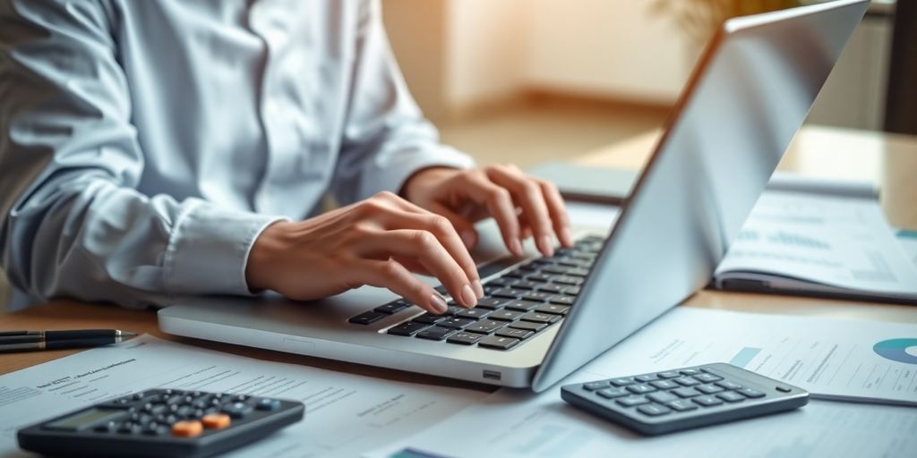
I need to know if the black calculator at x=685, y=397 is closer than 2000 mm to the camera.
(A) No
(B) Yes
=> (B) Yes
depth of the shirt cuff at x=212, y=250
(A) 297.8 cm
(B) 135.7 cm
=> (B) 135.7 cm
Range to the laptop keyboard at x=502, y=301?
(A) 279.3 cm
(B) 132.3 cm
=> (B) 132.3 cm
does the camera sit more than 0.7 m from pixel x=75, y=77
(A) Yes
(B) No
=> (A) Yes
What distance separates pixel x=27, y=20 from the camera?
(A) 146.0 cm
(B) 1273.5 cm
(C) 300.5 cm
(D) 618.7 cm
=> (A) 146.0 cm
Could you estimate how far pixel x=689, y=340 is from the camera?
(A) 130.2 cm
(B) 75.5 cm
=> (A) 130.2 cm
